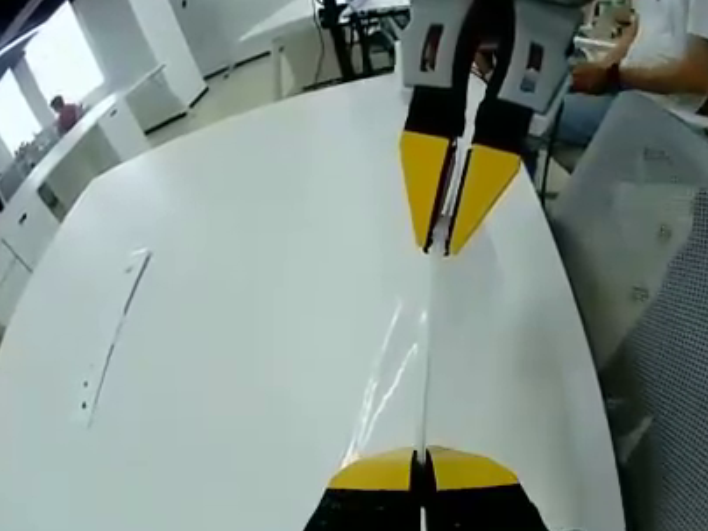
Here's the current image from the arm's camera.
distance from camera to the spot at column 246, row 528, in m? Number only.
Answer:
0.248
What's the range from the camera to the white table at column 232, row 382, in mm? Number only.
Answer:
347
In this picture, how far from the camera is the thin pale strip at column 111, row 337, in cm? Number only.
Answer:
45.3
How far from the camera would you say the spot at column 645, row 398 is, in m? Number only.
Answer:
0.213
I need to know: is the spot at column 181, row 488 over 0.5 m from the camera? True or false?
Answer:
false
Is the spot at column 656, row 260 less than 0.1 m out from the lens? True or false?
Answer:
false
